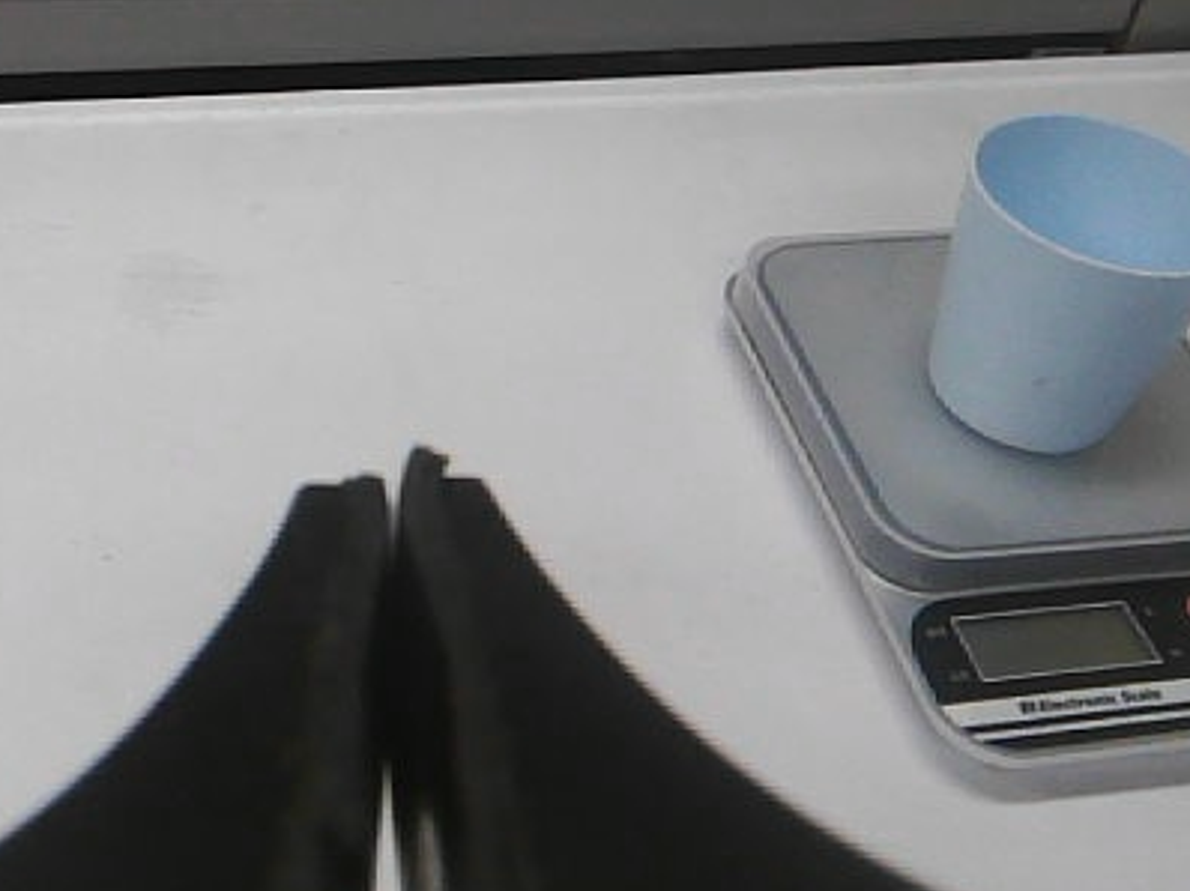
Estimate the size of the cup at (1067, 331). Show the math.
Physical size ≈ 10.0 cm
Opposite edges: (1031, 449), (1131, 129)
Apparent size = √((1131 - 1031)² + (449 - 129)²) = 335 px
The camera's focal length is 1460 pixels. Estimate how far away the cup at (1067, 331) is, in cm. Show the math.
Depth = focal length × physical size / apparent size = 1460 × 10.0 / 335 = 43.6 cm
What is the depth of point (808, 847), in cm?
6.7
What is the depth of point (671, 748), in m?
0.078
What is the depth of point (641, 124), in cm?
64.7
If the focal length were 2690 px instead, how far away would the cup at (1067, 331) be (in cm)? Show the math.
Depth = focal length × physical size / apparent size = 2690 × 10.0 / 335 = 80.3 cm
